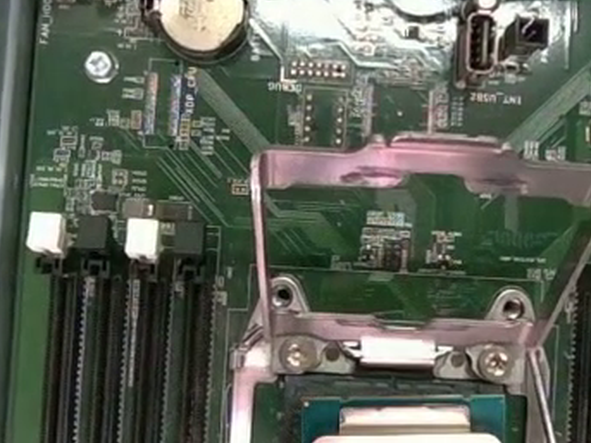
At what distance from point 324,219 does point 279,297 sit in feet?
0.070

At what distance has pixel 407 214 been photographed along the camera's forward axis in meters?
0.165

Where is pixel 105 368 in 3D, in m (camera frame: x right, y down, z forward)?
(-0.044, 0.034, 0.165)

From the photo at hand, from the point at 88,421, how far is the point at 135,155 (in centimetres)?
6.3

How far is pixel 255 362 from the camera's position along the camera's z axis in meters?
0.164

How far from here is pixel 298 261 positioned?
0.166m

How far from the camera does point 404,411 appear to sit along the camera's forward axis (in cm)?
15.1

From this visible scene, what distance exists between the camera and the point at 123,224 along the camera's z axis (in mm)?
167

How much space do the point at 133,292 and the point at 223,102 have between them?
1.95 inches

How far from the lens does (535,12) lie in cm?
16.4

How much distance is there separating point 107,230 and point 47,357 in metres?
0.037

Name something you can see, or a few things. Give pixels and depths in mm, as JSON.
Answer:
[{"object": "raised metal load plate", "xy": [421, 154], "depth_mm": 165}]

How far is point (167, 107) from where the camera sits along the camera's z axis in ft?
0.552

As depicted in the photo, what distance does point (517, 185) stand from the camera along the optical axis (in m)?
0.164

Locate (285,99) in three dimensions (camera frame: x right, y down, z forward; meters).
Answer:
(-0.002, -0.030, 0.167)
